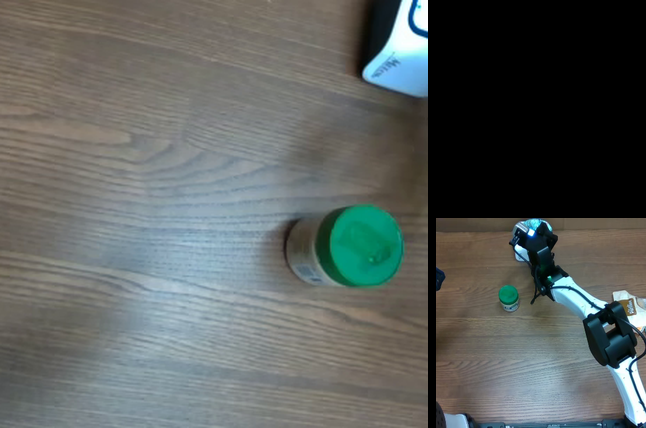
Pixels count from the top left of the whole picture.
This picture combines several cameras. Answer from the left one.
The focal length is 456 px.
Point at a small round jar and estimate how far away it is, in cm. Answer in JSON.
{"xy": [346, 247], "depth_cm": 35.2}
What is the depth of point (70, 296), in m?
0.387
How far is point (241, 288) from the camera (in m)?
0.419
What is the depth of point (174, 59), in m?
0.428
